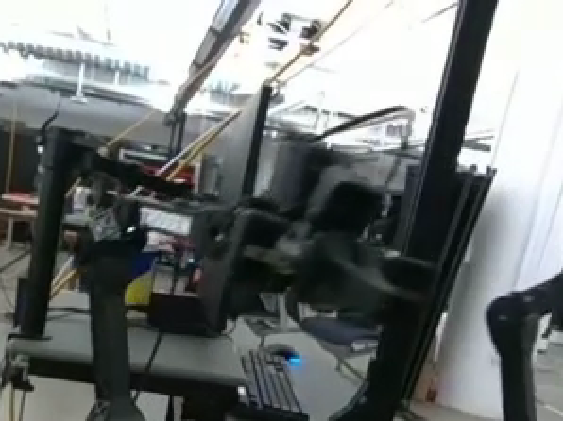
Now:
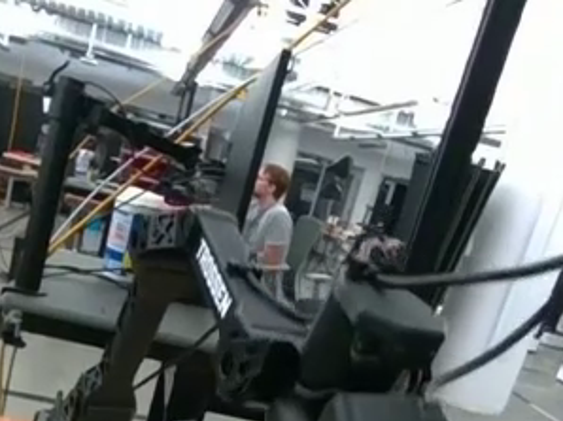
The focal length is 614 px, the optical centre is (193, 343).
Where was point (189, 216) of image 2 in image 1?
moved
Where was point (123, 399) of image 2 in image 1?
moved
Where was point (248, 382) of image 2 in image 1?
moved
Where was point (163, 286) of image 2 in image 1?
moved
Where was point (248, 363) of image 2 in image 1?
moved
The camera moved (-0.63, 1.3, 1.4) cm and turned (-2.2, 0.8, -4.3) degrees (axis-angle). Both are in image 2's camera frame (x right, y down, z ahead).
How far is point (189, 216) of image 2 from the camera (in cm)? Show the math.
Match in image 1: it moved, so can't triangulate
Depth: about 58.1 cm
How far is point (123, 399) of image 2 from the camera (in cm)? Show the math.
Match in image 1: it moved, so can't triangulate
Depth: about 74.2 cm
